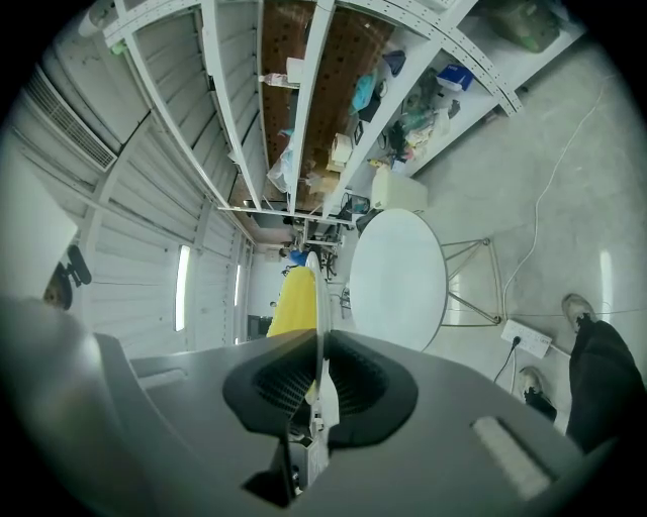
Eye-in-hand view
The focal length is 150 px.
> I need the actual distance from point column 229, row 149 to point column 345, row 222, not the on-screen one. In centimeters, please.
167.7 centimeters
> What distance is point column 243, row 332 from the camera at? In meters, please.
4.582 meters
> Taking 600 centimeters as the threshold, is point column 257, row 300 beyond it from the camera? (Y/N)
N
